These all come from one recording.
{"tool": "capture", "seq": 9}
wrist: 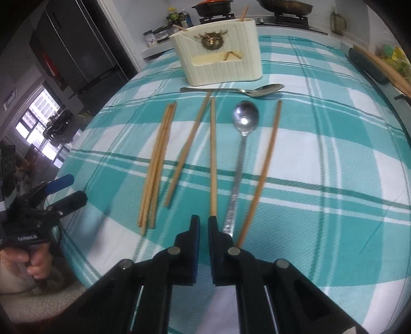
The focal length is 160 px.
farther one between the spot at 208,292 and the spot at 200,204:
spot at 200,204
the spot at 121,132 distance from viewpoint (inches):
11.0
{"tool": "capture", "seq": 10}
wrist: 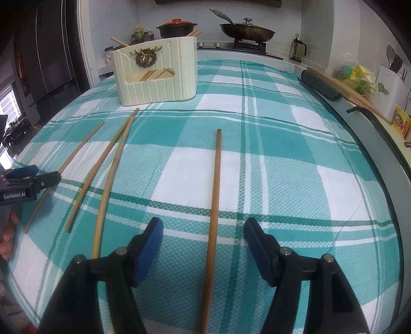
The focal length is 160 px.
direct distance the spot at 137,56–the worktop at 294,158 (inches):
11.2
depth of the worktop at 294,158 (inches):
6.5
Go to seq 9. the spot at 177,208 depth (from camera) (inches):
6.3
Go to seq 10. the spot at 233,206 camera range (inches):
5.1
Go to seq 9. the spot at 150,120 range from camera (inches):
10.5
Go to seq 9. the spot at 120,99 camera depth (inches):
15.6
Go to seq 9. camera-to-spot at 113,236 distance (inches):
6.4
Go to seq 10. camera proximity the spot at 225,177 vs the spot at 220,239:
spot at 220,239
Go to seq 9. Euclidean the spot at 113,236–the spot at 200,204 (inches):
4.6
